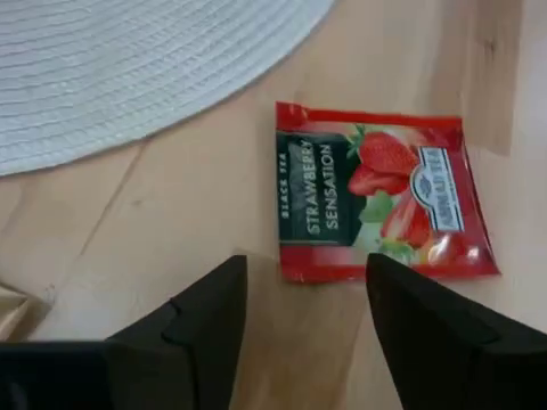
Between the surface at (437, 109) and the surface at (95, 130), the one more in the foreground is the surface at (95, 130).
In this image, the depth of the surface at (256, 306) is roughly 116 mm.
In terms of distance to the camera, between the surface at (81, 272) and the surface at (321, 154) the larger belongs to the surface at (321, 154).
